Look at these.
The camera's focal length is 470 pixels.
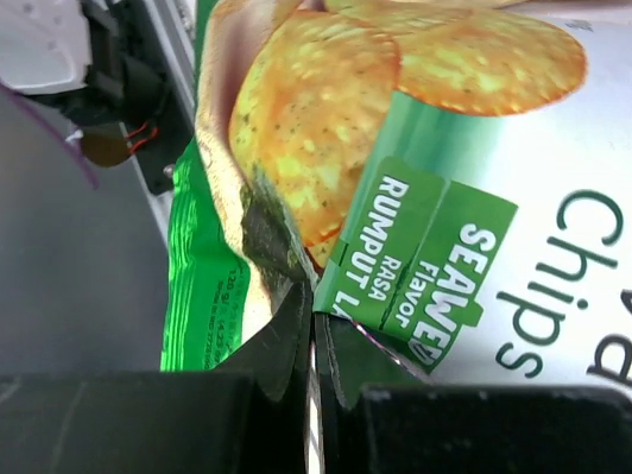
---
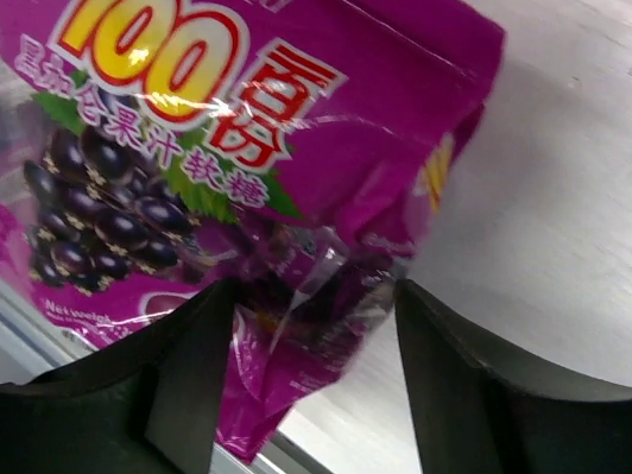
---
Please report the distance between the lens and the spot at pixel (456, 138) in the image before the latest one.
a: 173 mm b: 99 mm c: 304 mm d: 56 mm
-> b: 99 mm
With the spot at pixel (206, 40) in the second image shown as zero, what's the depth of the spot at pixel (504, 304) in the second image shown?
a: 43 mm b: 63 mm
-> b: 63 mm
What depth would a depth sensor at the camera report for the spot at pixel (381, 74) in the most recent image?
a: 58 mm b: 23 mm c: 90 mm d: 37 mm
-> c: 90 mm
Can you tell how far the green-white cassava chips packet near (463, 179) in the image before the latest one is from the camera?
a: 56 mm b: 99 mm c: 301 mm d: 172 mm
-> b: 99 mm
